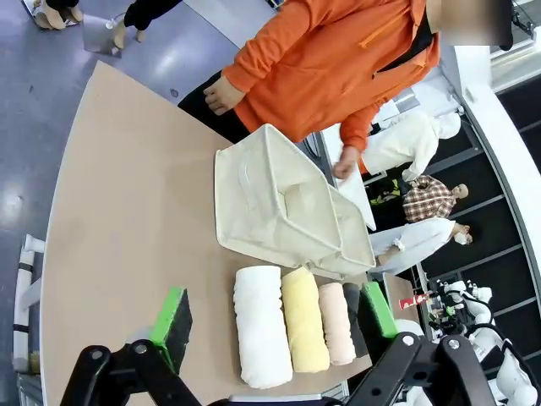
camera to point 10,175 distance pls Approximately 87.2 cm
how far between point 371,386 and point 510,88 Approximately 601.6 cm
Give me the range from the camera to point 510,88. Approximately 385.0 cm
